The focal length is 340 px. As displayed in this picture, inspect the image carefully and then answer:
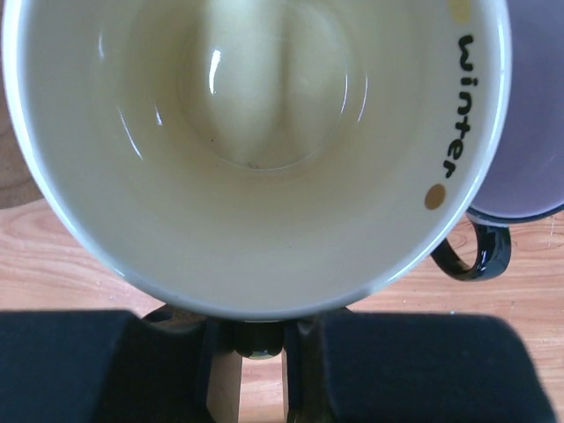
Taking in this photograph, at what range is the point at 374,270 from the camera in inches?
2.97

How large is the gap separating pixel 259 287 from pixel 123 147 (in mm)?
53

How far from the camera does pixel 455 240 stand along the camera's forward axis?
0.24 metres

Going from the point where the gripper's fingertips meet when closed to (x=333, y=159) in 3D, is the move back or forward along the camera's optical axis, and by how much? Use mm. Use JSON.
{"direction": "back", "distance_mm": 19}

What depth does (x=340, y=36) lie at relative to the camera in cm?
13.5

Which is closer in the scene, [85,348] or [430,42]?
[85,348]

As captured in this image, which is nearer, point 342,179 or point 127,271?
point 127,271

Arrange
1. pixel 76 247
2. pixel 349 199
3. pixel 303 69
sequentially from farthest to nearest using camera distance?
pixel 76 247, pixel 303 69, pixel 349 199

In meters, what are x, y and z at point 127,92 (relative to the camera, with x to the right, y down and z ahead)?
(-0.044, -0.033, 0.098)

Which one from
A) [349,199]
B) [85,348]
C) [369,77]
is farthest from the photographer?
[369,77]

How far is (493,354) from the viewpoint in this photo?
32 mm

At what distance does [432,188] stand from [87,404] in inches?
2.99

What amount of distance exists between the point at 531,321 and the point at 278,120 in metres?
0.26

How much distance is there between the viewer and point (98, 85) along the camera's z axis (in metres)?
0.08

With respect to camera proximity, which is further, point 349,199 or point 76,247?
point 76,247

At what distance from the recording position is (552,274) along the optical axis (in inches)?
10.17

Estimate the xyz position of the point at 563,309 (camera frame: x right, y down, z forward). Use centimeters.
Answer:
(22.4, 7.9, 26.8)

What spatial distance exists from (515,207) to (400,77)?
0.235 feet

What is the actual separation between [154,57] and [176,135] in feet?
0.09

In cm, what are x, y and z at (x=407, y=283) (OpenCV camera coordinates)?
(9.0, 5.2, 24.1)

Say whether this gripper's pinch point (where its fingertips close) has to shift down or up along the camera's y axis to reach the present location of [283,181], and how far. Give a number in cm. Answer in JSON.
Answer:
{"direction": "up", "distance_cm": 3.1}

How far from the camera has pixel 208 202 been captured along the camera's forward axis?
10.8 centimetres

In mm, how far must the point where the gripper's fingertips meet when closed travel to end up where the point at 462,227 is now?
160

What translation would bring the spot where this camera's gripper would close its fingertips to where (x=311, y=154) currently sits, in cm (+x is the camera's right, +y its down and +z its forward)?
(2.0, -4.3, 0.1)

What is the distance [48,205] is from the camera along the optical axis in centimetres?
19.3

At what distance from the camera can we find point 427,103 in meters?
0.09

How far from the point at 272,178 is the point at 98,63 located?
7.5 cm
